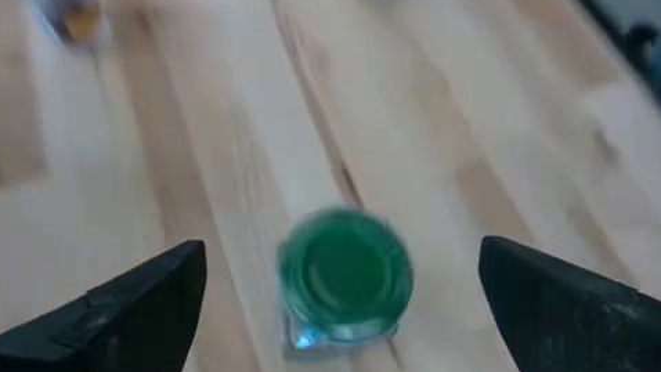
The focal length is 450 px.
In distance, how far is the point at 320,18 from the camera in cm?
33.4

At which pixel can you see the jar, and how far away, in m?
(342, 270), 0.147 m

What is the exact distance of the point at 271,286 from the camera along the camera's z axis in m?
0.249

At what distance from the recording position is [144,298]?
7.2 cm

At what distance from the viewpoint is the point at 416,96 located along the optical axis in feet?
1.028

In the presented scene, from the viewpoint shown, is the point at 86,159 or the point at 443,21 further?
the point at 443,21

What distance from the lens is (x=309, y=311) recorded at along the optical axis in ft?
0.466

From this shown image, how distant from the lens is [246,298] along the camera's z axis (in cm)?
24.5

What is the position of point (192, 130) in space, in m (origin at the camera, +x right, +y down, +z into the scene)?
(-0.089, -0.036, 0.283)

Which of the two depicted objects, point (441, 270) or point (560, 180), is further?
point (560, 180)

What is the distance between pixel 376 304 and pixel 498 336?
0.141 metres

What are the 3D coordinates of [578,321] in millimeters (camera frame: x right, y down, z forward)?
(41, 22, 77)

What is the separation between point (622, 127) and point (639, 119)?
1.6 cm

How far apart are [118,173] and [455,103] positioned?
22.7 centimetres

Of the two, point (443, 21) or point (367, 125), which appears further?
point (443, 21)

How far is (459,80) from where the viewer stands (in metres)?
0.323

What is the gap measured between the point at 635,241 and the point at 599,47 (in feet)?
0.508

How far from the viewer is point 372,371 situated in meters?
0.238
